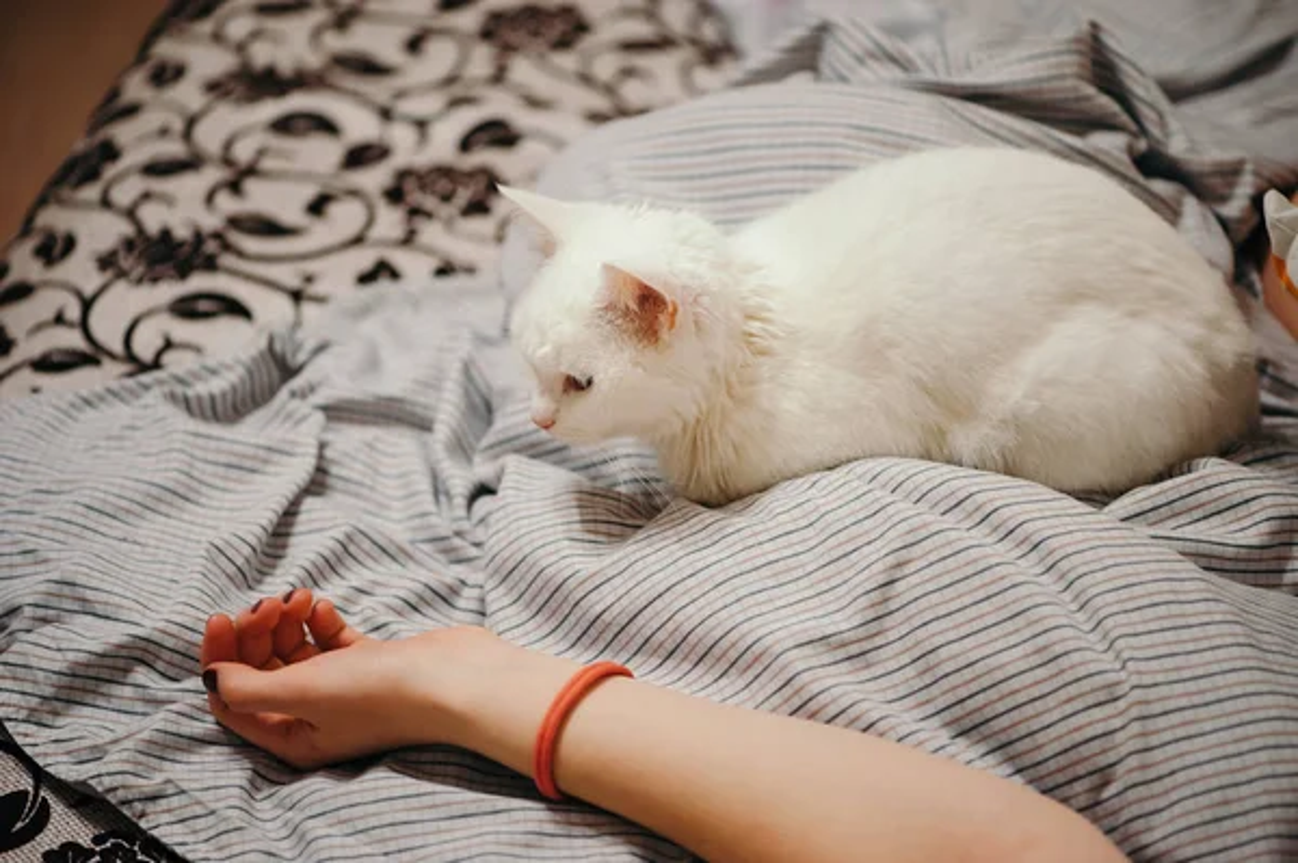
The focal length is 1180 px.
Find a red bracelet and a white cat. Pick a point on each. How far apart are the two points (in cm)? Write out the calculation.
Red bracelet: pixel (561, 719), depth ≈ 52.0 cm
White cat: pixel (892, 332), depth ≈ 60.3 cm
Gap in the image plane ≈ 24.2 cm
Depth gap = 60.3 − 52.0 = 8.3 cm
Distance = √(gap in the image plane² + depth gap²) = √(24.2² + 8.3²) = 25.6 cm
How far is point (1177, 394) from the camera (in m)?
0.59
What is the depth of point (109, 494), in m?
0.64
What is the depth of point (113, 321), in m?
0.84
